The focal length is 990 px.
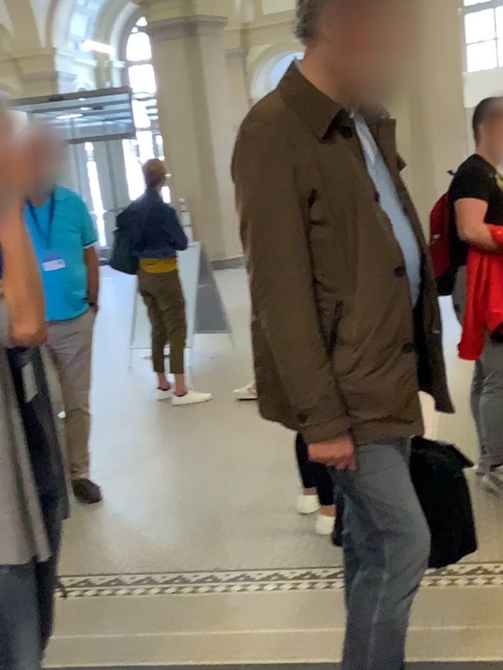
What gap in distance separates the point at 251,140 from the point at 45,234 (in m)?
0.51

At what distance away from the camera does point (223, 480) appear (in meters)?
4.86

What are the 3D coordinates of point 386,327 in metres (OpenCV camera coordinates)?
(0.30, -0.02, 2.19)

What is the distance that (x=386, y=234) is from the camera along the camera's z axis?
2.20m

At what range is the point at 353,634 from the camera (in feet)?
7.32

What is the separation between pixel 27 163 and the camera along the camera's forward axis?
194 cm

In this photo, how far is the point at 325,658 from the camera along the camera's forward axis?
2959mm

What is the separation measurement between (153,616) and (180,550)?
2.04ft

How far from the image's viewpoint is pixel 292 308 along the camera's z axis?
2.14m

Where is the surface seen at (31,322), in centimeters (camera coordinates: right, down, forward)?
(-41, -2, 190)

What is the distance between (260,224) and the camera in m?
2.14

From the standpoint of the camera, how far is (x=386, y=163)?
2.28m

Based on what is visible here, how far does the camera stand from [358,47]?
7.05 feet

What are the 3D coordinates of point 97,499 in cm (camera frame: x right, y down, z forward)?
(-70, 75, 453)
